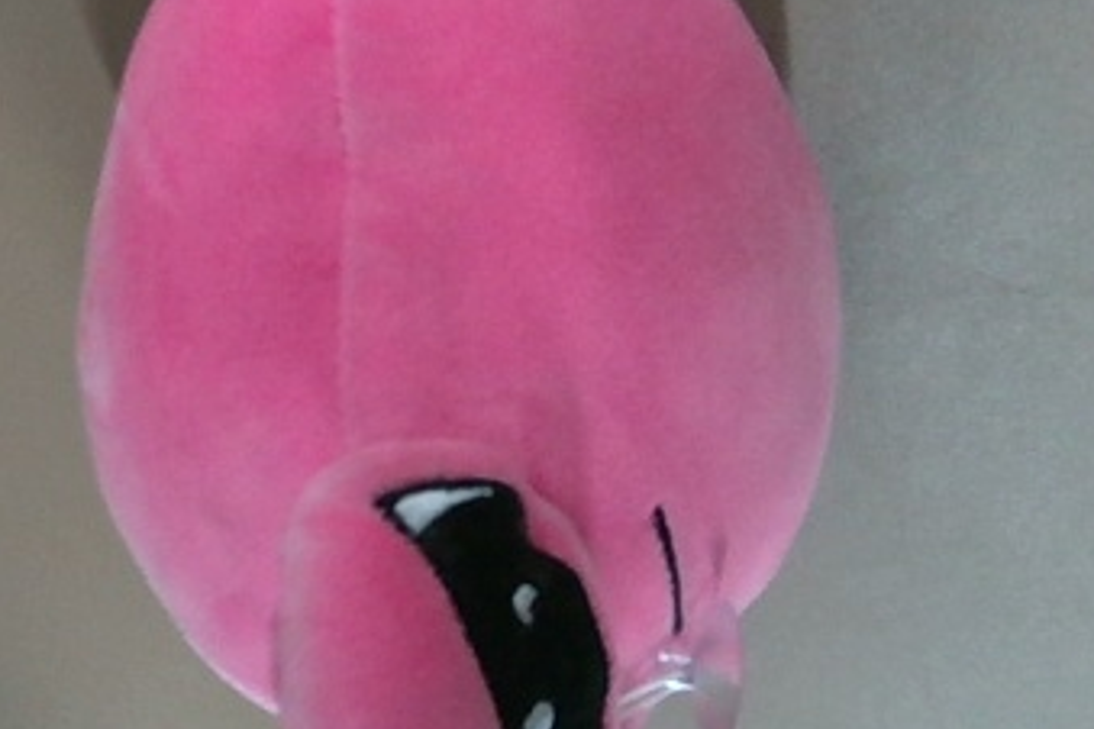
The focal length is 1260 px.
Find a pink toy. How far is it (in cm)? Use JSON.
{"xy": [459, 346], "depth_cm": 16.3}
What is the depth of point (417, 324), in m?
0.164
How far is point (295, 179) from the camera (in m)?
0.177
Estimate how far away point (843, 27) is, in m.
0.251
